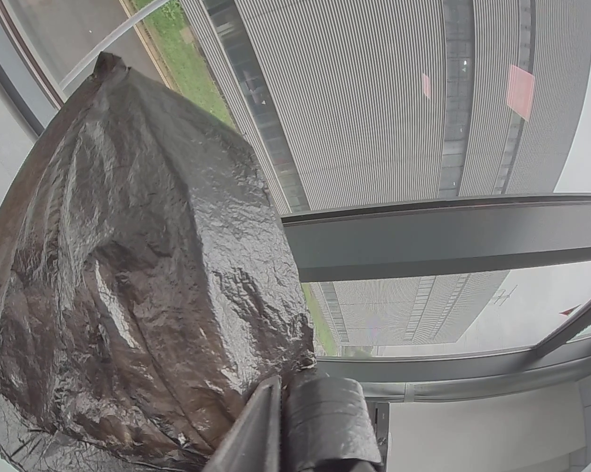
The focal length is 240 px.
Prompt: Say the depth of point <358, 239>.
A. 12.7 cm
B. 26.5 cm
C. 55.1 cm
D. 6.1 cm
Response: C.

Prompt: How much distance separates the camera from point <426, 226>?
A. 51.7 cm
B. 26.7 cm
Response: A.

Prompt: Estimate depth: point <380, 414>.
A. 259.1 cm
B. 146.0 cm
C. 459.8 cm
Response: B.

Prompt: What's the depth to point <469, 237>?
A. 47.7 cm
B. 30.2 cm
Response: A.

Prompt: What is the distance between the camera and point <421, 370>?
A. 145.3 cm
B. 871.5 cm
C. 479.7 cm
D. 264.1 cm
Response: A.

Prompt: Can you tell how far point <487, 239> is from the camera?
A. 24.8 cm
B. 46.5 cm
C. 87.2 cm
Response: B.

